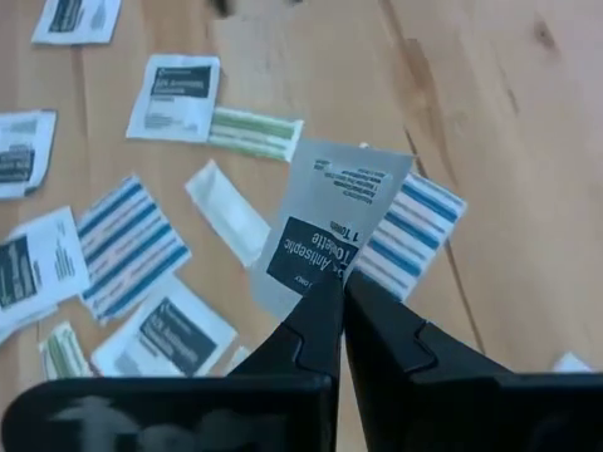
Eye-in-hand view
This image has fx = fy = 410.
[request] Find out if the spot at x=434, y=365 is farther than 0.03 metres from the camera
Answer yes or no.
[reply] Yes.
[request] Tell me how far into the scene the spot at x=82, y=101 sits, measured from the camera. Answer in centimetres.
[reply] 24.8 centimetres.
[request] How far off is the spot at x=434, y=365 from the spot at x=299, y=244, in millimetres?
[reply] Around 72 millimetres, point to point.
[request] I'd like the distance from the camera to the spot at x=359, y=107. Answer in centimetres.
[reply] Maybe 21.5 centimetres.
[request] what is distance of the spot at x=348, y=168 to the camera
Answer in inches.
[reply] About 4.8 inches from the camera.
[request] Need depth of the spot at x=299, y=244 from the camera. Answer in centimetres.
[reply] 12.7 centimetres.
